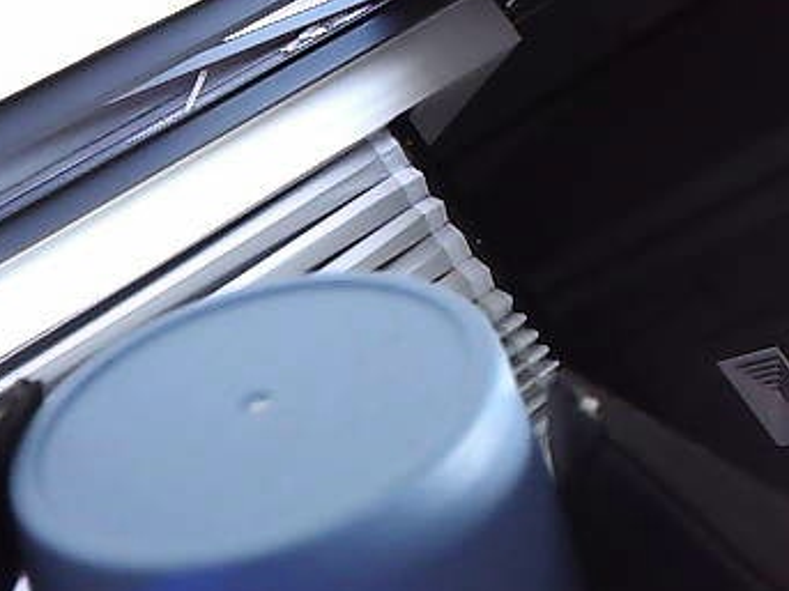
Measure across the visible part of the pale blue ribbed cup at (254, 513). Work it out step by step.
True size ≈ 5.5 cm
Edges: (14, 513), (557, 513)
Apparent size = 557 - 14 = 543 px
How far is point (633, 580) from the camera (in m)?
0.108
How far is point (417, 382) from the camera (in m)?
0.107
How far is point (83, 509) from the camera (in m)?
0.101
